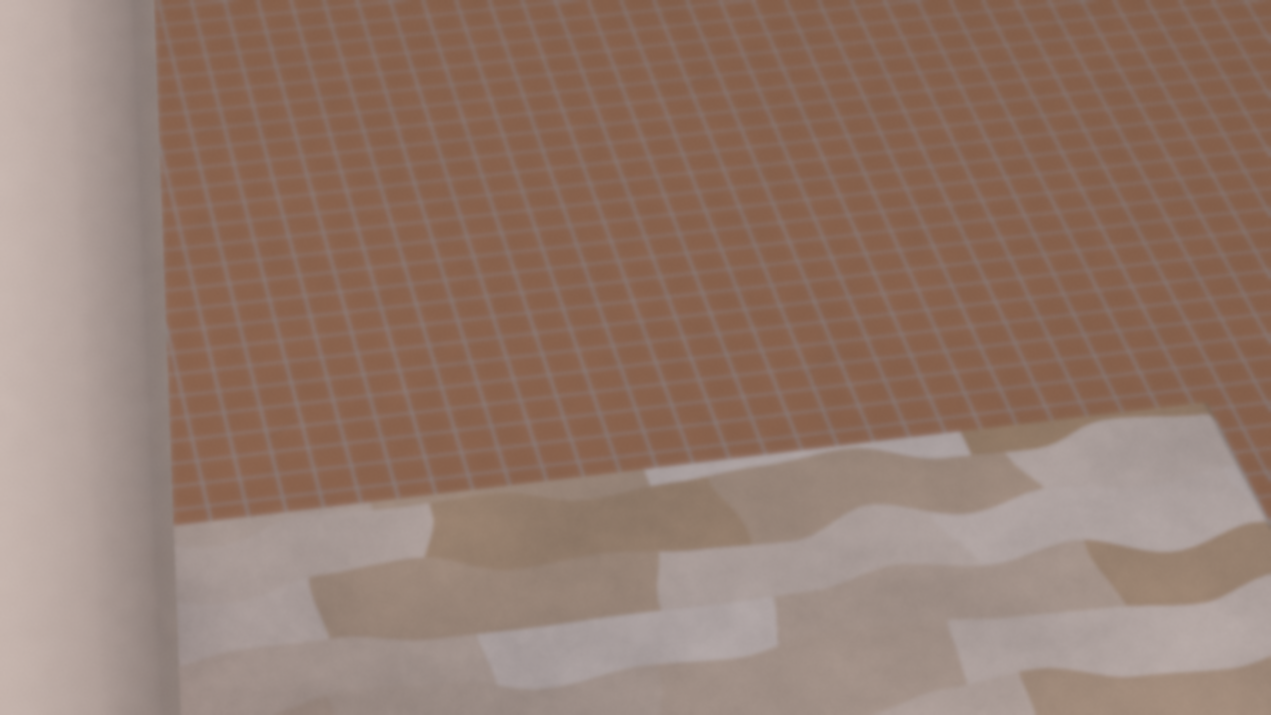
How far off is the point at (65, 33) from the point at (1164, 696), in cm? Reply in plain English.
=> Best guess: 54.1 cm.
The point at (784, 373) — depth, in cm? Reply in plain English.
=> Somewhere near 250.3 cm.
Give me the difference in range between the point at (406, 415) and the point at (65, 33), the first being farther. (in cm) Reply in plain English.
=> Around 183.3 cm, I think.
How distant is the point at (177, 357) from the point at (406, 415), in cm? Reply in plain English.
=> About 13.5 cm.
